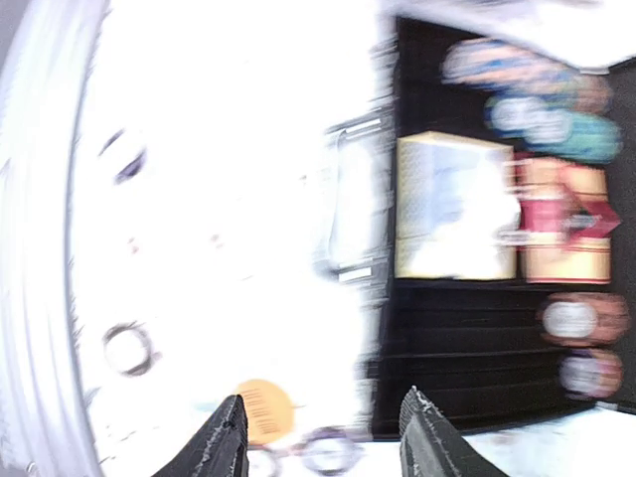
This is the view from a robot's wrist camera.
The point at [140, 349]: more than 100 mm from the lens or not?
Yep

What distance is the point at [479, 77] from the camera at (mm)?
I'd estimate 214 mm.

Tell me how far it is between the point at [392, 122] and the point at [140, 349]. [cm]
Close to 23.4 cm.

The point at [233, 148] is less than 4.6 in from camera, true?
Nope

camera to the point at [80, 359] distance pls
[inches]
Around 7.9 in.

